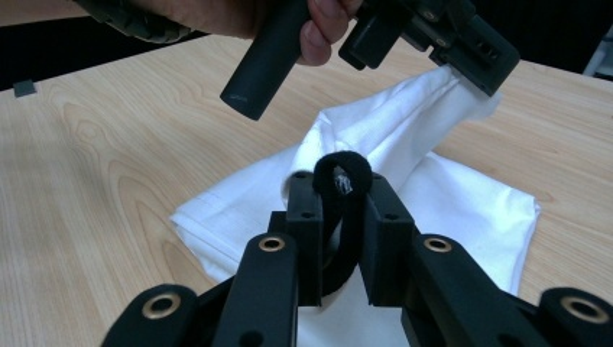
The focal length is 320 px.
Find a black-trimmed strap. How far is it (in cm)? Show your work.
Pixel: (343, 172)
Endpoints: (343, 152), (343, 282)
Apparent size = 282 - 152 = 130 px
Actual size: about 3.7 cm
Distance = focal length * actual size / apparent size = 320 * 3.7 / 130 = 9.1 cm
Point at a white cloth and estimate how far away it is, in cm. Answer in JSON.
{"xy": [391, 126], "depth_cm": 13.7}
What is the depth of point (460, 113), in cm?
17.3
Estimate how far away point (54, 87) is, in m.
0.396
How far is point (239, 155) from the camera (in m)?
0.276
